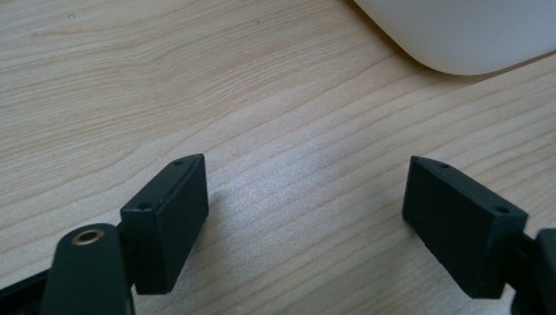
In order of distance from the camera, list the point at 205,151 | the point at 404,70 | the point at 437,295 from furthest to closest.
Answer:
the point at 404,70, the point at 205,151, the point at 437,295

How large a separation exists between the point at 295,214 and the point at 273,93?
5.8 centimetres

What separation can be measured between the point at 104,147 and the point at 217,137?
47 mm

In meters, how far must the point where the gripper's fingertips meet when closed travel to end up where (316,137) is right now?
0.02

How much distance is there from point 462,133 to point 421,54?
0.129ft

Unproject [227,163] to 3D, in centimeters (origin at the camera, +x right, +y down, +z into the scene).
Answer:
(-2.1, 0.2, 11.7)

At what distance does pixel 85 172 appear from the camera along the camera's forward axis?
0.11m

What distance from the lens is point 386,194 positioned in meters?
0.11

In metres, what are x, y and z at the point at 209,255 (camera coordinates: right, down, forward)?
(-0.024, 0.034, 0.101)

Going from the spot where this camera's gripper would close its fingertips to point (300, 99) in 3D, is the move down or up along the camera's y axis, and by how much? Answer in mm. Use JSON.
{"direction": "up", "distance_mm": 35}

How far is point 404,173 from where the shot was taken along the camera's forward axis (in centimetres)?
11.4

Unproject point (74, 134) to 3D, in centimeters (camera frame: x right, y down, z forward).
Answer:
(-8.8, -1.0, 12.2)

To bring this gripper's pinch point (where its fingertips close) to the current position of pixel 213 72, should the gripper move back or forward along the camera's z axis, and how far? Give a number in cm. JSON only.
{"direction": "forward", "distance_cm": 2.5}

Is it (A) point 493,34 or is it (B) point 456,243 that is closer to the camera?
(B) point 456,243

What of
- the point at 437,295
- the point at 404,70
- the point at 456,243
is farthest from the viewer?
the point at 404,70

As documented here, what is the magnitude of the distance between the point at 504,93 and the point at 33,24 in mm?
245

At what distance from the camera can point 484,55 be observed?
0.12 metres

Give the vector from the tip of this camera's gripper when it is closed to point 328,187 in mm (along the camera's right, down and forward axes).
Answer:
(10, 4, -2)

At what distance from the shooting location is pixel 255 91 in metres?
0.13

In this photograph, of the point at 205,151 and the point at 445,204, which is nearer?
the point at 445,204

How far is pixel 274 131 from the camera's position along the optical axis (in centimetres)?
12.3

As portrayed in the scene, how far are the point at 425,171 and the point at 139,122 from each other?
11.4cm

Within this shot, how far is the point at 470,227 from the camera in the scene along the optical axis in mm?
66

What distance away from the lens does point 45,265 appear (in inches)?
3.84

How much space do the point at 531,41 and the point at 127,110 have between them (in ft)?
0.57

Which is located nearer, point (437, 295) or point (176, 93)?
point (437, 295)

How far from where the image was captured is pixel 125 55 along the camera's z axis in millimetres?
144
